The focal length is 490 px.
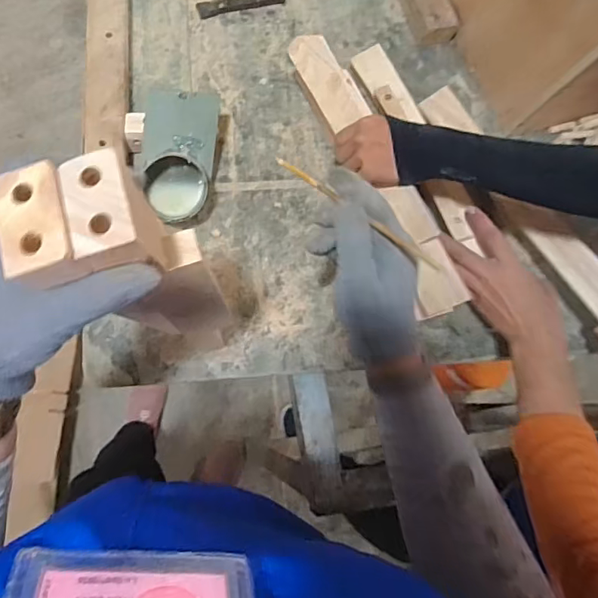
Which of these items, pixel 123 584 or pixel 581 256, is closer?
pixel 123 584

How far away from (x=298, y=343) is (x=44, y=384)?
0.796 meters

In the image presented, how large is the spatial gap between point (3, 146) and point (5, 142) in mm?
16

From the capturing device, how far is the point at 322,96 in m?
0.598

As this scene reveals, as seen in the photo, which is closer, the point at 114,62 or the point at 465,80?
the point at 114,62

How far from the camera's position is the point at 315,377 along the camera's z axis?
63.8 cm

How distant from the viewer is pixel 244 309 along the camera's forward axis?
2.005 ft

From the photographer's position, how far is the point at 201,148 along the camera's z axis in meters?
0.593

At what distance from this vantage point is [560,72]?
625 mm

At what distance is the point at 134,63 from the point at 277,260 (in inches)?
14.15

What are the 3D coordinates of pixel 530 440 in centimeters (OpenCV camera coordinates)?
(19.2, 11.3, 50.7)

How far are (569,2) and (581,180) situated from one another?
0.258 metres

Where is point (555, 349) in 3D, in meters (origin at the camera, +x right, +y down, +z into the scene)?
(0.241, 0.040, 0.554)

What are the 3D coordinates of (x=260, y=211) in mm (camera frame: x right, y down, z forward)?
(-53, -118, 639)

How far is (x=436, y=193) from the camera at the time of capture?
0.634 metres

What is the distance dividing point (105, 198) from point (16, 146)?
146.5 centimetres

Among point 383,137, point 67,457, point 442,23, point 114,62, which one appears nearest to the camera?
point 383,137

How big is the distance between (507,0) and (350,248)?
1.734ft

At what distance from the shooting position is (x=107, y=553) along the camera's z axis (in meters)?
0.234

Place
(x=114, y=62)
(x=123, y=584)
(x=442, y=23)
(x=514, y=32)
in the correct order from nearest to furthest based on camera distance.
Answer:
1. (x=123, y=584)
2. (x=114, y=62)
3. (x=514, y=32)
4. (x=442, y=23)

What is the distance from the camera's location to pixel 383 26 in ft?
2.444

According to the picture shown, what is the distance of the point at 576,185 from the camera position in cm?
49.0

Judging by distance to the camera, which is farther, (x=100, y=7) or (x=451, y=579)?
(x=100, y=7)
